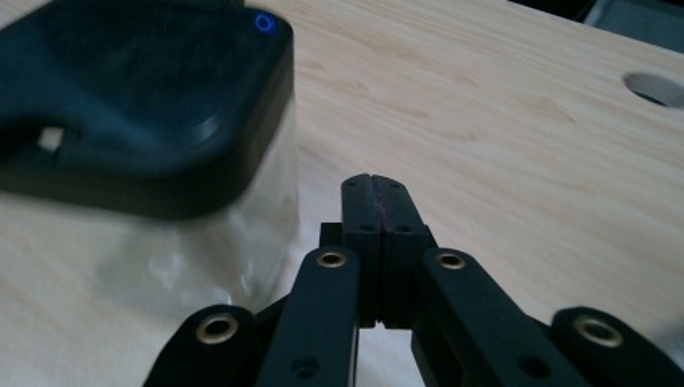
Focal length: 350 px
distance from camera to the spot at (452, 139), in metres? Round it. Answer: About 0.21 m
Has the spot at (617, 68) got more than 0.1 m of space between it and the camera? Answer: Yes
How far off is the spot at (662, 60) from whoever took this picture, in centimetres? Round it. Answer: About 29 cm
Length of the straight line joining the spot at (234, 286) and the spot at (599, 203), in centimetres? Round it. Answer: About 19 cm
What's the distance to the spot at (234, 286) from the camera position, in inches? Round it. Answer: About 5 in
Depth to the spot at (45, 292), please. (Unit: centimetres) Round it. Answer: About 13 cm
